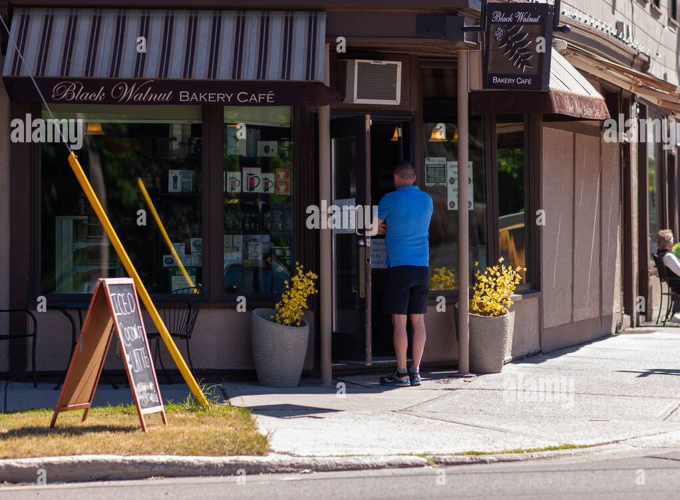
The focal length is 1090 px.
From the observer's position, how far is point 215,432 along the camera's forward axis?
7760mm

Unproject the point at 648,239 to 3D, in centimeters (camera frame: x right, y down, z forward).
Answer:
(488, -16, 1719)

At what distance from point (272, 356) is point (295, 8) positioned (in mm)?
3360

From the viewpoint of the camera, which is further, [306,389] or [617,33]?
[617,33]

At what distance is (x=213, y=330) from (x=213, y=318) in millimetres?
125

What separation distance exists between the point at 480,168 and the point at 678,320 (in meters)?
6.27

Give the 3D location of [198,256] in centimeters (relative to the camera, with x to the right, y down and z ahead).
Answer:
(-141, 7, 1088)

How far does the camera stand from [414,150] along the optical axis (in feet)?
37.6

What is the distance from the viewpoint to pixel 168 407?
29.1 feet

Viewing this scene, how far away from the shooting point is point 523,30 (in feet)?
34.8

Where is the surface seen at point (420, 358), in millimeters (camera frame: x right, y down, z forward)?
(785, 1065, 10640)

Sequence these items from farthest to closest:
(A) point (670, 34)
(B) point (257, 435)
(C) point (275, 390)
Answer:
(A) point (670, 34) → (C) point (275, 390) → (B) point (257, 435)

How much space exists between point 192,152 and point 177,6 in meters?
1.43

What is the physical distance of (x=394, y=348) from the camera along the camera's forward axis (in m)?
11.6

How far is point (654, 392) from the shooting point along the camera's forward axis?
1021cm

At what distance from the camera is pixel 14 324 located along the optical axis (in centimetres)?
1053

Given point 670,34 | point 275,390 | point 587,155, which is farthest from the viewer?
point 670,34

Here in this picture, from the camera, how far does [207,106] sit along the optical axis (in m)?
10.8

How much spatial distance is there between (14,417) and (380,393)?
3.36 metres

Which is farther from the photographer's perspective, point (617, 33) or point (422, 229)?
point (617, 33)

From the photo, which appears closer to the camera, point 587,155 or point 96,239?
point 96,239

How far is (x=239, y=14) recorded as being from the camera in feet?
34.3

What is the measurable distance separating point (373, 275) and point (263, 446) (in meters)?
4.98
